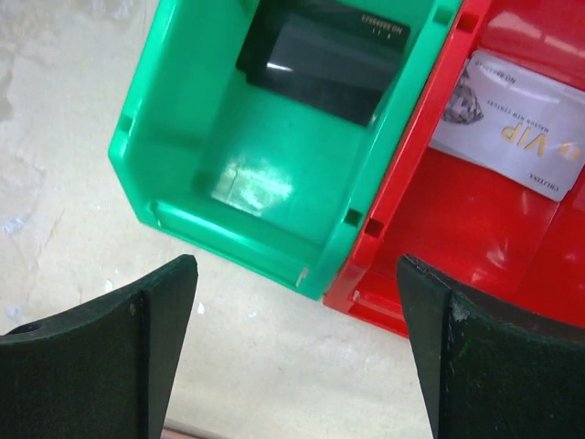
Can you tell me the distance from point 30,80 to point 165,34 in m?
0.160

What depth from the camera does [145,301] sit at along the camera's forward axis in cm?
10.1

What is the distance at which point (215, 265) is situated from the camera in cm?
24.7

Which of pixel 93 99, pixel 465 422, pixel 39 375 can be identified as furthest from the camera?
pixel 93 99

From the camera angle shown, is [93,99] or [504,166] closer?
[504,166]

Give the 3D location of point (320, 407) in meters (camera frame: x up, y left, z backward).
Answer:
(-0.127, -0.015, -0.248)

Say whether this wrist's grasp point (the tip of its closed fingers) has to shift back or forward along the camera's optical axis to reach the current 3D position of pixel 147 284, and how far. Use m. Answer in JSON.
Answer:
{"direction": "back", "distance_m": 0.042}

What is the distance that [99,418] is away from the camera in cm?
7.9

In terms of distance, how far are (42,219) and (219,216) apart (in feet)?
0.482

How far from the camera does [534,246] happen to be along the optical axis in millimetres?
216

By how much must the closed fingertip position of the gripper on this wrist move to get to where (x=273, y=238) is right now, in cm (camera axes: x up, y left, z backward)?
(0.7, 1.4, -6.7)

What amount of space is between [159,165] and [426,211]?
0.520 ft

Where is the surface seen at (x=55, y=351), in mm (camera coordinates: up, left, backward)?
(-23, 44, -64)

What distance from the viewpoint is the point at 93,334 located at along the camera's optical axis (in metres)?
0.076

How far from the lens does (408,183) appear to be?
0.151 meters

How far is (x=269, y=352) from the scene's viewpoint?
24.8cm

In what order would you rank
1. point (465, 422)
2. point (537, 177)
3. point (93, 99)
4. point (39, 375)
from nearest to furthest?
point (39, 375)
point (465, 422)
point (537, 177)
point (93, 99)

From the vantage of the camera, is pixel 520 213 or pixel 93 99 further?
pixel 93 99

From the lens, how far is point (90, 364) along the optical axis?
0.075 metres

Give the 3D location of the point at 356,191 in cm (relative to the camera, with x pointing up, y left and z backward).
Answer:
(1.4, -2.5, -15.4)

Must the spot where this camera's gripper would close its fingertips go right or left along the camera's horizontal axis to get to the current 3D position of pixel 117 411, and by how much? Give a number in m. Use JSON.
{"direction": "left", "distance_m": 0.043}

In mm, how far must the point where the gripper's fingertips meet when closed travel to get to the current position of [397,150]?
64

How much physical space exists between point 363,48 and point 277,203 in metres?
0.109

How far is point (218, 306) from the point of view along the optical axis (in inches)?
9.82

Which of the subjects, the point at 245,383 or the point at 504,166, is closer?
the point at 504,166

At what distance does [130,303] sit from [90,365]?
2.1cm

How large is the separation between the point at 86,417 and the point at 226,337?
0.593 feet
